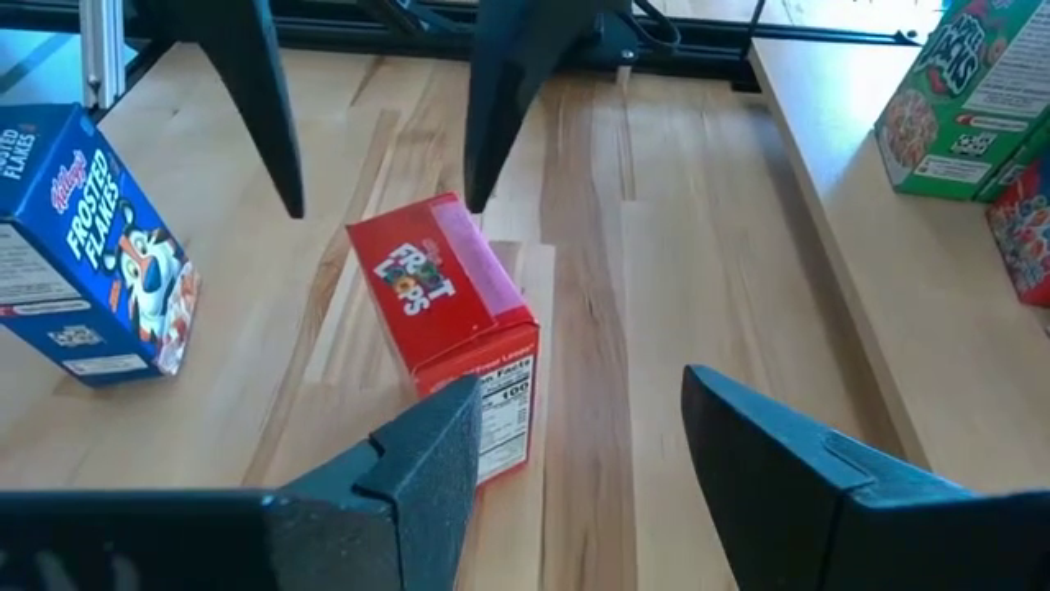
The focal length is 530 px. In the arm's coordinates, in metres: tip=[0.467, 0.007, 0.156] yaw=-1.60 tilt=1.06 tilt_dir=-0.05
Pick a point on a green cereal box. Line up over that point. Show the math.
Green cereal box: at (963, 112)
Spot straight below the gripper: (543, 575)
Error right in the picture ≈ 0.220 m
Error up in the picture ≈ 0.203 m
Picture right, in the arm's axes = (cos(yaw), sin(yaw)) = (cos(-1.60), sin(-1.60)) = (-0.029, -1.000)
Picture up, in the arm's axes = (-sin(yaw), cos(yaw)) = (1.000, -0.029)
Move = error right × picture right + error up × picture up = 0.220 × (-0.029, -1.000) + 0.203 × (1.000, -0.029) = (0.197, -0.226) m
Goal = tip + move = (0.467, 0.007) + (0.197, -0.226) = (0.664, -0.219) m
Distance to move = √(0.197² + (-0.226)²) = 0.300 m
Already lined up (within 0.02 m)? 0.300 ≥ 0.02, so no
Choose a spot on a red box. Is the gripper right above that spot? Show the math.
Red box: at (1019, 214)
Spot straight below the gripper: (543, 575)
Error right in the picture ≈ 0.256 m
Error up in the picture ≈ 0.166 m
Picture right, in the arm's axes = (cos(yaw), sin(yaw)) = (cos(-1.60), sin(-1.60)) = (-0.029, -1.000)
Picture up, in the arm's axes = (-sin(yaw), cos(yaw)) = (1.000, -0.029)
Move = error right × picture right + error up × picture up = 0.256 × (-0.029, -1.000) + 0.166 × (1.000, -0.029) = (0.159, -0.261) m
Goal = tip + move = (0.467, 0.007) + (0.159, -0.261) = (0.626, -0.254) m
Distance to move = √(0.159² + (-0.261)²) = 0.306 m
Lined up (within 0.02 m)? 0.306 ≥ 0.02, so no
